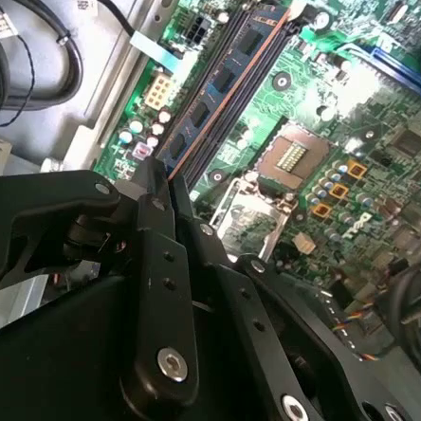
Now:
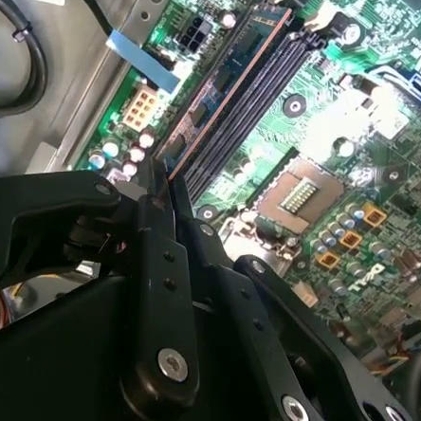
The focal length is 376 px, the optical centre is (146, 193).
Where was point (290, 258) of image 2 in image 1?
[289, 211]
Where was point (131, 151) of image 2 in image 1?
[152, 126]
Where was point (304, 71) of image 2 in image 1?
[287, 53]
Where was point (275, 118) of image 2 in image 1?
[266, 93]
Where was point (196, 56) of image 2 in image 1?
[200, 47]
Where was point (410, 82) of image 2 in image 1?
[371, 55]
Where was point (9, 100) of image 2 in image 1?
[54, 93]
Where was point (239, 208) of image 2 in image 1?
[243, 170]
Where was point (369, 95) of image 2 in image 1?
[340, 68]
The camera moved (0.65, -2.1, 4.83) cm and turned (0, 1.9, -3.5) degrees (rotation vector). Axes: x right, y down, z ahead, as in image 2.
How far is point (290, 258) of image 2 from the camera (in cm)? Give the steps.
In image 1: (289, 211)
Lens distortion: small
Corrected for the turn = (289, 211) rotated by (0, -1.9, 3.5) degrees = (274, 219)
Disparity in y = 219 − 258 = -39 px
Pixels from centre = 219 − 193 = 26 px
Depth = (focal length × move down − pixels from centre × move ahead) ÷ disparity = (376 × (-2.1) − 26 × 4.83) ÷ (-39) = (-789.6 − 125.58) ÷ (-39) = -915.18 ÷ (-39) = 23.5 cm
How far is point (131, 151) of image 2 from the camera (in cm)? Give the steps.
In image 1: (152, 126)
Lens distortion: small
Corrected for the turn = (152, 126) rotated by (0, -1.9, 3.5) degrees = (144, 126)
Disparity in y = 126 − 151 = -25 px
Pixels from centre = 126 − 193 = -67 px
Depth = (focal length × move down − pixels from centre × move ahead) ÷ disparity = (376 × (-2.1) − (-67) × 4.83) ÷ (-25) = (-789.6 − (-323.61)) ÷ (-25) = -465.99 ÷ (-25) = 18.6 cm
